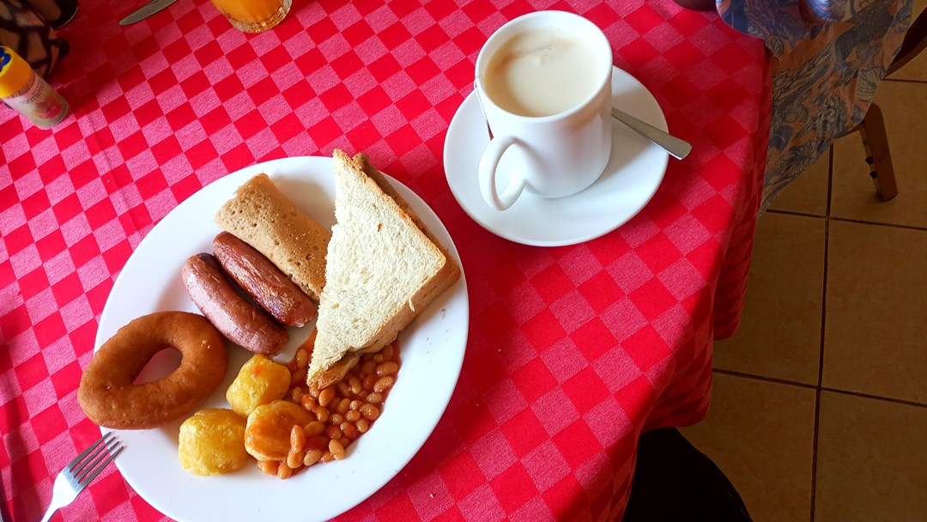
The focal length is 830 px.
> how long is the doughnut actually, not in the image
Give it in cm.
10.0
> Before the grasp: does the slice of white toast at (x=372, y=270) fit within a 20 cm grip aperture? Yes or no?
Yes
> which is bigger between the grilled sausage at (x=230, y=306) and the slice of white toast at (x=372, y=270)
slice of white toast
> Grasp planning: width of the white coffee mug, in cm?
8.1
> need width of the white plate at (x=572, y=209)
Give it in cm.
14.0
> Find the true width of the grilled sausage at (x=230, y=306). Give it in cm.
2.7
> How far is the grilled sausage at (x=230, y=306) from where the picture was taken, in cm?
54.6
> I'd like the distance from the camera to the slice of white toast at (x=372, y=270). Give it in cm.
55.1
